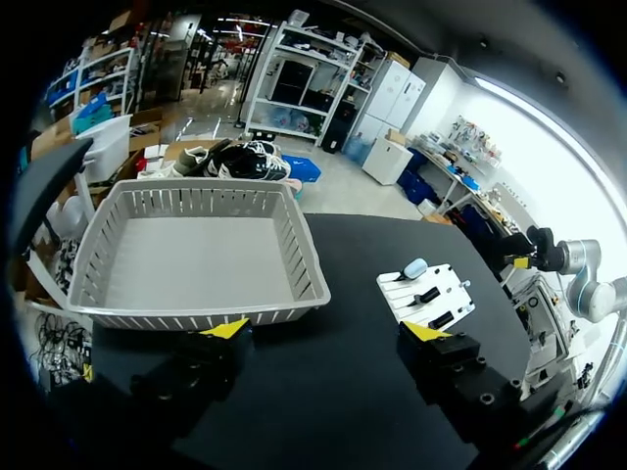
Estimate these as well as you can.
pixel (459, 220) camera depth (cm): 239.4
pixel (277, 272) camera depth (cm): 32.4
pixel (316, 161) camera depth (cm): 260.6
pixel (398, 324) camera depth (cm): 33.6
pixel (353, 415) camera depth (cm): 20.4
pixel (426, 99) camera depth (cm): 259.8
